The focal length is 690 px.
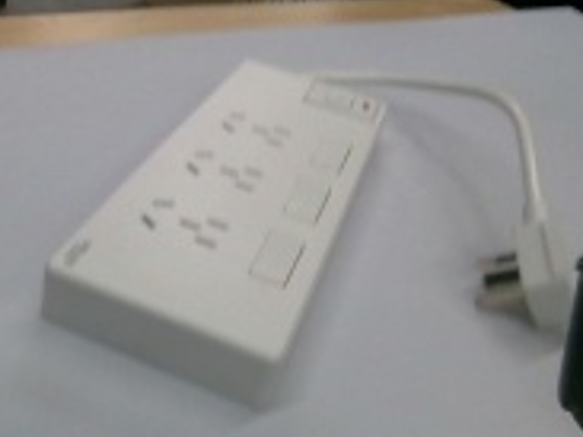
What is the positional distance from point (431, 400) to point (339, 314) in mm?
48

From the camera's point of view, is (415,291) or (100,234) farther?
(415,291)

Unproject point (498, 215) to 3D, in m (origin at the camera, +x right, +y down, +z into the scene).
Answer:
(0.103, -0.001, 0.370)

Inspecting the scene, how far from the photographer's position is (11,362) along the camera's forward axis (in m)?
0.22

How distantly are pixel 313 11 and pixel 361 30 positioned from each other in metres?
0.09

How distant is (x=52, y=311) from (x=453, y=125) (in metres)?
0.29

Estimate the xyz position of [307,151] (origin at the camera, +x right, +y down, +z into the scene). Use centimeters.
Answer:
(0.6, -3.1, 32.7)

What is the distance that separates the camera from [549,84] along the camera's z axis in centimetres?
53.9

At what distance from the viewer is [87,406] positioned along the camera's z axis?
21.2 cm

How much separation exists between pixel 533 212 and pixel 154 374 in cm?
17.8

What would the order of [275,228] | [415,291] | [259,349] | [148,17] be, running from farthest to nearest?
[148,17], [415,291], [275,228], [259,349]

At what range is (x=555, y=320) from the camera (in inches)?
11.35

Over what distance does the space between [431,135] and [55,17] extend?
0.28m

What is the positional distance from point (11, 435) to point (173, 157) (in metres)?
0.14

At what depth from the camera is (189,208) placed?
0.880 ft

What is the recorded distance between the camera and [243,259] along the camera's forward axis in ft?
0.82

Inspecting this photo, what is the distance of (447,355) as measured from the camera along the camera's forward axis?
27.5 centimetres

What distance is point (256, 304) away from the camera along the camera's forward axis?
0.769 feet

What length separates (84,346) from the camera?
0.23m

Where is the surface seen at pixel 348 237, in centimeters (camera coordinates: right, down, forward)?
(2.5, 0.9, 32.3)

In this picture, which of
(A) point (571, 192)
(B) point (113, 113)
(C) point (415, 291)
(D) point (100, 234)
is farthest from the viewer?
(A) point (571, 192)

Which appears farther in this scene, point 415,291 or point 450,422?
point 415,291
